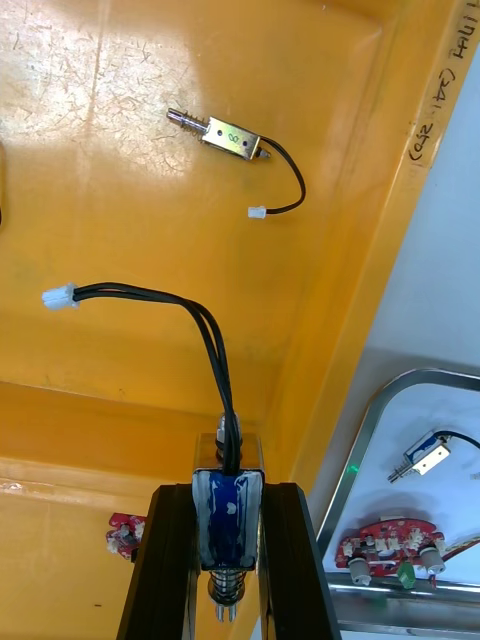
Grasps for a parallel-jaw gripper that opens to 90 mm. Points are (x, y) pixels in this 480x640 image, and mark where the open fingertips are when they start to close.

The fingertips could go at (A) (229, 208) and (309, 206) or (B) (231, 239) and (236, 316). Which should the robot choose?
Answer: A

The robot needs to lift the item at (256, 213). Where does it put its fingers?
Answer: [[270, 183], [270, 229]]

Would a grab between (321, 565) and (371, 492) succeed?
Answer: No

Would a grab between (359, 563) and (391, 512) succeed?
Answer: No

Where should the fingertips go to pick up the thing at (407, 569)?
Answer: [[367, 508], [378, 565]]

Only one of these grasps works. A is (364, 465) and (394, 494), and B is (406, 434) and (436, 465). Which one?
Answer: B

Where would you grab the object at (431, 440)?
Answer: [[396, 432], [445, 468]]

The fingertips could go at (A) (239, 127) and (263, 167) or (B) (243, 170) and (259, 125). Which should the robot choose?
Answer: B

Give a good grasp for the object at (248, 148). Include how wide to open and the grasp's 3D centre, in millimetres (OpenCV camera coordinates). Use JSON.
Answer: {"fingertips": [[210, 167], [229, 103]], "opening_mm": 36, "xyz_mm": [-6, -100, 226]}

